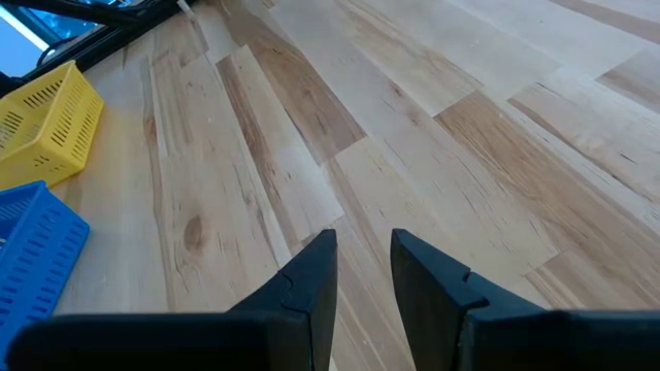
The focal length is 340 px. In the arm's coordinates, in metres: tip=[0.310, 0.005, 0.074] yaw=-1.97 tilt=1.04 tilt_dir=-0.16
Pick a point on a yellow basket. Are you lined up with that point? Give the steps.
Yellow basket: at (46, 130)
Where the gripper would land, going straight down: (417, 313)
Gap right in the picture: about -0.333 m
Gap up in the picture: about 0.194 m
Picture right, in the arm's axes = (cos(yaw), sin(yaw)) = (cos(-1.97), sin(-1.97)) = (-0.389, -0.921)
Picture up, in the arm's axes = (-sin(yaw), cos(yaw)) = (0.921, -0.389)
Move = gap right * picture right + gap up * picture up = -0.333 * (-0.389, -0.921) + 0.194 * (0.921, -0.389) = (0.308, 0.231) m
Goal = tip + move = (0.310, 0.005) + (0.308, 0.231) = (0.618, 0.236) m
Length of the move = sqrt(0.308^2 + 0.231^2) = 0.385 m
Lined up (within 0.02 m)? 0.385 >= 0.02, so no
